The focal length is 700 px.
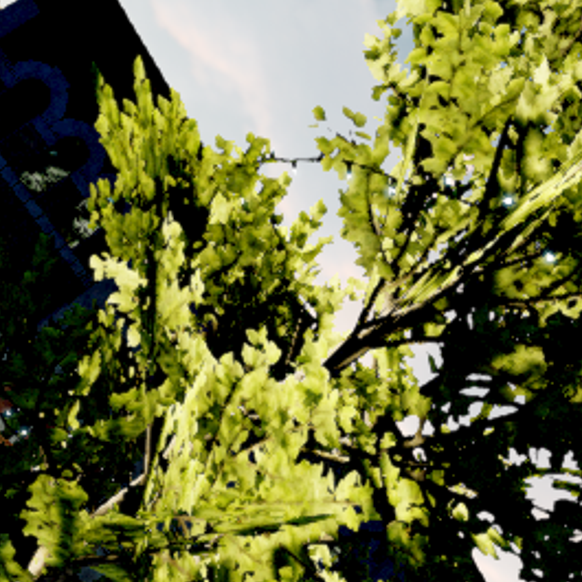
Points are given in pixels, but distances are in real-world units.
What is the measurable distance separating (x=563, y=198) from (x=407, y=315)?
1639 millimetres

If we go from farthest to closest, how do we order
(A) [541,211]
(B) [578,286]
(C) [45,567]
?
1. (C) [45,567]
2. (B) [578,286]
3. (A) [541,211]

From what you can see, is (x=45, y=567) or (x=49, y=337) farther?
(x=45, y=567)

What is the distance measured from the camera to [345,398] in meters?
8.67

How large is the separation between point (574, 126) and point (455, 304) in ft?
13.2

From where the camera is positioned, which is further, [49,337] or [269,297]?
[269,297]

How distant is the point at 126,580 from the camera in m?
6.21

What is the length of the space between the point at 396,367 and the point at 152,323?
4.07 metres

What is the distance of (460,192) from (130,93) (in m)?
5.57

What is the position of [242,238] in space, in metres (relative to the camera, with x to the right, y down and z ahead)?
(-0.54, -0.54, 7.46)

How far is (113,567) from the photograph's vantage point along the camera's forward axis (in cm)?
613

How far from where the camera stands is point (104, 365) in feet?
22.1

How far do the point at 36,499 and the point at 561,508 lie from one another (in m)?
4.09

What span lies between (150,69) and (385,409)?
6.08 meters

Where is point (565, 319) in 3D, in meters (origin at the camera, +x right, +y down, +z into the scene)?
(1.75, 0.20, 4.76)

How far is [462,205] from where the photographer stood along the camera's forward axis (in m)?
6.19

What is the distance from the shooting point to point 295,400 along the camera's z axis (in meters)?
4.88

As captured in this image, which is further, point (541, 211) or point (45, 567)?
point (45, 567)

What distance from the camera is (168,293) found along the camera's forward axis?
20.0ft

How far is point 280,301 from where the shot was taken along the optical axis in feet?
27.5

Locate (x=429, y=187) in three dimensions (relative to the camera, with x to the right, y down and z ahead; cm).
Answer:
(106, -80, 573)

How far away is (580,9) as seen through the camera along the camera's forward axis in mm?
7618

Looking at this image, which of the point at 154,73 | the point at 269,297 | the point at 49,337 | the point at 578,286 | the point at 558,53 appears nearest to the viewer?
the point at 49,337
